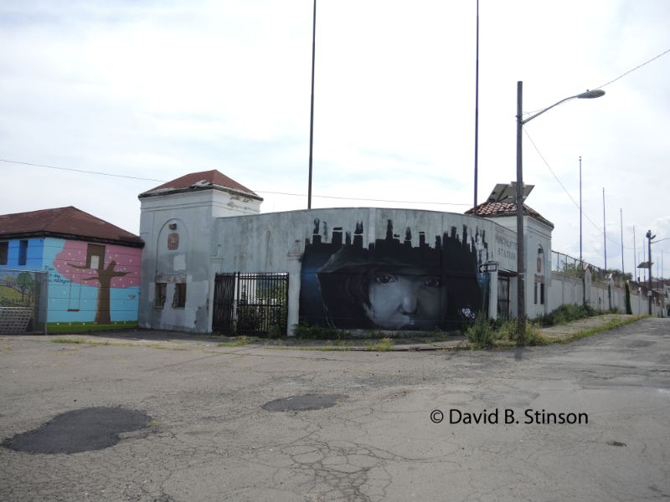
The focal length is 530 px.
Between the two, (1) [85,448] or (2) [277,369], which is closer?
(1) [85,448]

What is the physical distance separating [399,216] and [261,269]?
5.54 m

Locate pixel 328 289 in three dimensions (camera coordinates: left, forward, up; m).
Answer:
(0.22, 18.66, -1.34)

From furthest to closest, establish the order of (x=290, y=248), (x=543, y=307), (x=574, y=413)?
(x=543, y=307), (x=290, y=248), (x=574, y=413)

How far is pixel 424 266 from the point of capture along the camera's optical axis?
739 inches

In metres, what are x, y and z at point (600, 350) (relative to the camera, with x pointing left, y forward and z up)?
(-7.54, 15.01, -2.84)

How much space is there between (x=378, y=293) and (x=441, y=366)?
20.7 feet

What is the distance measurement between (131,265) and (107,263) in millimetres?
1106

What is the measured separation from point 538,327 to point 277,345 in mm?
8819

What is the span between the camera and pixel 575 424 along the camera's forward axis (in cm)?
670

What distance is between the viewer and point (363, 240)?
1859 cm

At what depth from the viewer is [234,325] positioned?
20078mm

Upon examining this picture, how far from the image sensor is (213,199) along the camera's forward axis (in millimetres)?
21531

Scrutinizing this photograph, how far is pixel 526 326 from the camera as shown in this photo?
1706 cm

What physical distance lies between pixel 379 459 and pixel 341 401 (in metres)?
2.86

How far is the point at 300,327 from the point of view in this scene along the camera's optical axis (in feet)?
61.5

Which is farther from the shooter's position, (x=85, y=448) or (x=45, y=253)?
(x=45, y=253)

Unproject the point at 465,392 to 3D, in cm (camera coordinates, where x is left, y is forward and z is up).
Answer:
(-216, 876, -235)

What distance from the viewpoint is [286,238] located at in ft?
64.3

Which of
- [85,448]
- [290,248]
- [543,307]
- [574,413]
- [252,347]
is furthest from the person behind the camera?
[543,307]

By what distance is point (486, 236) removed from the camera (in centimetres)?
2066

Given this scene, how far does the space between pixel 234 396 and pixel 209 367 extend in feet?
12.1

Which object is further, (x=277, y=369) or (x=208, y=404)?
(x=277, y=369)
